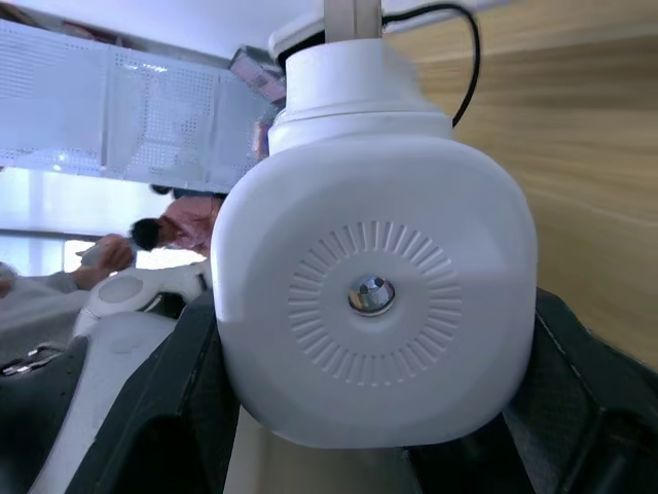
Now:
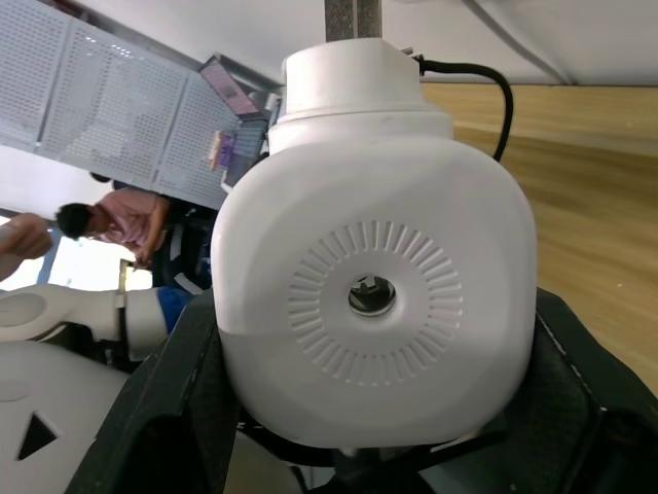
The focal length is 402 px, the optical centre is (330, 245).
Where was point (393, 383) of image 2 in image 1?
moved
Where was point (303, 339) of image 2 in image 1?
moved
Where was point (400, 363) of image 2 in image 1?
moved
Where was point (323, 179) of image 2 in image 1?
moved
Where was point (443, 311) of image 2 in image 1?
moved
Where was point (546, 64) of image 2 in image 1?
out of view
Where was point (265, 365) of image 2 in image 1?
moved
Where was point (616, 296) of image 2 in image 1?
out of view
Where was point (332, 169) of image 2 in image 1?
moved
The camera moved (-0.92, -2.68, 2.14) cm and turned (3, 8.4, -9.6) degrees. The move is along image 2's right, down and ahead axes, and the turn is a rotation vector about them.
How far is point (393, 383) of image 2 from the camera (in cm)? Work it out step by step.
In image 1: it moved, so can't triangulate
Depth by eye ≈ 7.2 cm
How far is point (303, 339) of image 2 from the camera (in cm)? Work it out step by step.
In image 1: it moved, so can't triangulate
Depth by eye ≈ 7.0 cm
